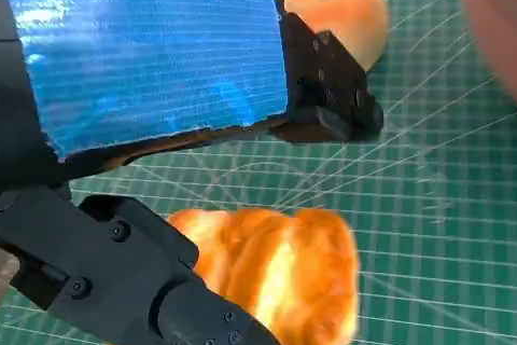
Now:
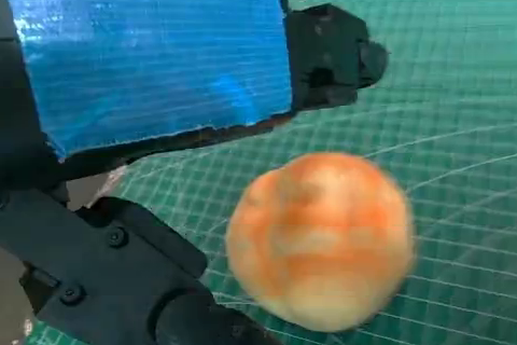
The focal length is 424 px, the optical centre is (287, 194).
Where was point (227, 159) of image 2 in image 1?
hidden
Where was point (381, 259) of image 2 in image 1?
[366, 8]
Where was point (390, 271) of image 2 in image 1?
[373, 19]
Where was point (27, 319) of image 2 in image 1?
hidden
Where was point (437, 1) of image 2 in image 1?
out of view
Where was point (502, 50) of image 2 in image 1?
out of view
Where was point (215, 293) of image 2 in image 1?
hidden
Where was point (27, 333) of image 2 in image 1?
hidden
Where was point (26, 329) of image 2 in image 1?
hidden
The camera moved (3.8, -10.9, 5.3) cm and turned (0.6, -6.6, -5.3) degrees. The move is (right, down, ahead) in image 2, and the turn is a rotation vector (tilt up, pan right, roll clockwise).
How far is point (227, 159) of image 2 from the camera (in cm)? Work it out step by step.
Same point in image 1: hidden, so can't triangulate
Depth by eye ≈ 25.1 cm
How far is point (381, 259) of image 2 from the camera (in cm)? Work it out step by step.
Same point in image 1: (366, 8)
Lens distortion: small
Corrected for the turn = (366, 8) rotated by (-0.6, 6.6, 5.3) degrees = (435, 18)
Parallax in y = 18 − 259 = -241 px
Pixels from centre = 18 − 194 = -176 px
Depth = (focal length × move down − pixels from centre × move ahead) ÷ parallax = (424 × (-10.9) − (-176) × 5.3) ÷ (-241) = (-4621.6 − (-932.8)) ÷ (-241) = -3688.8 ÷ (-241) = 15.3 cm
